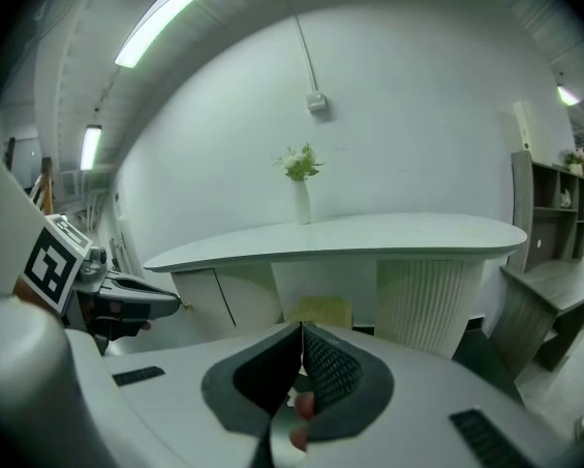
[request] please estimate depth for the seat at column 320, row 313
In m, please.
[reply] 0.554
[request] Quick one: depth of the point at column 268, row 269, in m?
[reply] 0.596
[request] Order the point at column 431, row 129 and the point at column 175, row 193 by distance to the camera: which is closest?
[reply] point at column 431, row 129
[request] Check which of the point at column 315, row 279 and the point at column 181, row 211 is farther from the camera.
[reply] point at column 181, row 211
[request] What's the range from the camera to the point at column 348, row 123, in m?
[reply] 0.585
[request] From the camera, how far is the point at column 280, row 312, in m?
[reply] 0.642
